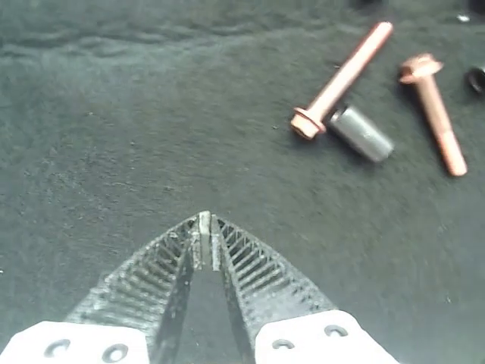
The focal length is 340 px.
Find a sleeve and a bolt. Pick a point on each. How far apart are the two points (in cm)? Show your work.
Sleeve: pixel (362, 133), depth ≈ 18.9 cm
Bolt: pixel (345, 75), depth ≈ 18.2 cm
Gap across the image ≈ 3.2 cm
Depth gap = 18.9 - 18.2 = 0.7 cm
Straight-line distance = sqrt(gap across the image^2 + depth gap^2) = sqrt(3.2^2 + 0.7^2) = 3.3 cm
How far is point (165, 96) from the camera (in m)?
0.18
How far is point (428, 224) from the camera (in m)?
0.21
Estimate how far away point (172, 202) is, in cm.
19.1
